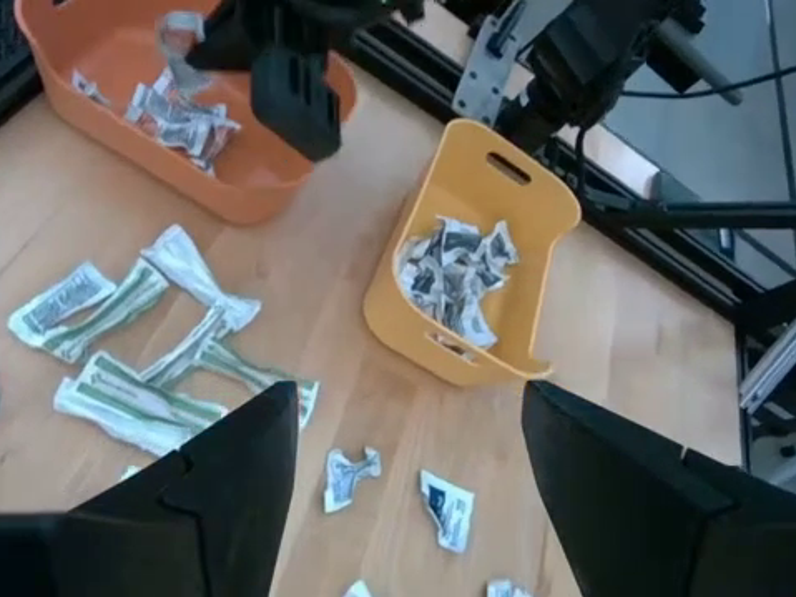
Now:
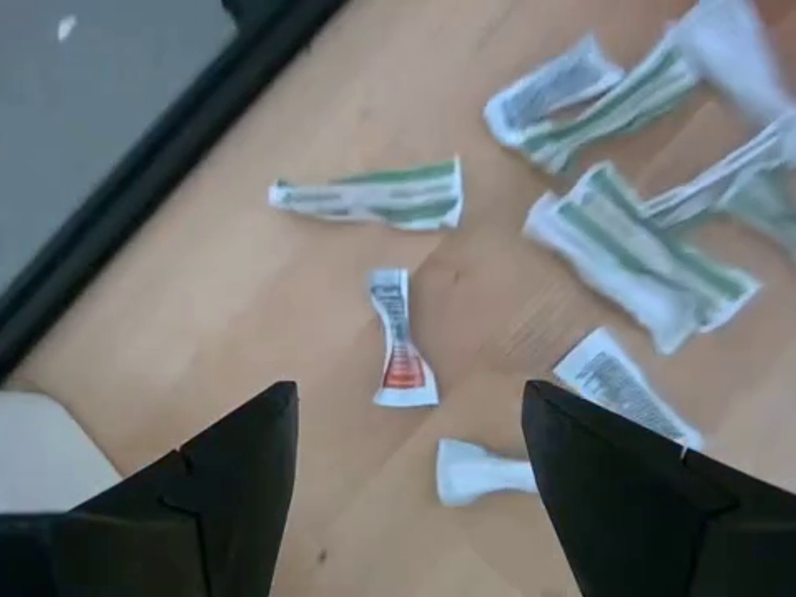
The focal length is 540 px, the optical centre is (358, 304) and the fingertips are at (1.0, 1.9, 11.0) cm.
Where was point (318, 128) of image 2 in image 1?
out of view
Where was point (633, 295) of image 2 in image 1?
[147, 436]
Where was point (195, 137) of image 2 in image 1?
out of view
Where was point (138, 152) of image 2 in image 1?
out of view
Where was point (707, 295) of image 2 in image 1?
[198, 423]
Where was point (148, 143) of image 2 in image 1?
out of view
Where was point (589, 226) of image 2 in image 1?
[102, 396]
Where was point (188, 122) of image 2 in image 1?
out of view
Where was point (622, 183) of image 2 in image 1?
[119, 362]
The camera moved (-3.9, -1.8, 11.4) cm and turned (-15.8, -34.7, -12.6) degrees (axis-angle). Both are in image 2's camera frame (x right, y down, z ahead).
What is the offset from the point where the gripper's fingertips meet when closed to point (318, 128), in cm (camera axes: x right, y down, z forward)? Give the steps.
Same point in image 1: out of view, so can't triangulate
Depth ≈ 25.4 cm
Right of the camera = (x - centre x) * depth / focal length = (318 - 358) * 25.4 / 540 = -1.9 cm
Down from the camera = (y - centre y) * depth / focal length = (128 - 304) * 25.4 / 540 = -8.3 cm
Offset = (right, down, depth) - fingertips = (-1.9, -8.3, 25.4) - (1.0, 1.9, 11.0) = (-2.9, -10.2, 14.4) cm
If I closed now, would that point be between the fingertips? no
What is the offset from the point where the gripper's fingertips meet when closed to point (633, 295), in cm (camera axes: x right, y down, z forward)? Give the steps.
Same point in image 1: (147, 436)
Lens distortion: small
Without the rotation = (147, 436) rotated by (15.8, 34.7, 12.6) degrees = (481, 269)
Parallax in x = 481 - 633 = -152 px
Pixels from centre = 481 - 358 = 123 px
Depth = (focal length * move right - pixels from centre * move ahead) / parallax = (540 * (-3.9) - 123 * 11.4) / (-152) = (-2106 - 1402.2) / (-152) = -3508.2 / (-152) = 23.1 cm
Right of the camera = (x - centre x) * depth / focal length = (633 - 358) * 23.1 / 540 = 11.8 cm
Down from the camera = (y - centre y) * depth / focal length = (295 - 304) * 23.1 / 540 = -0.4 cm
Offset = (right, down, depth) - fingertips = (11.8, -0.4, 23.1) - (1.0, 1.9, 11.0) = (10.8, -2.3, 12.1) cm
If I closed now, would that point be between the fingertips? no
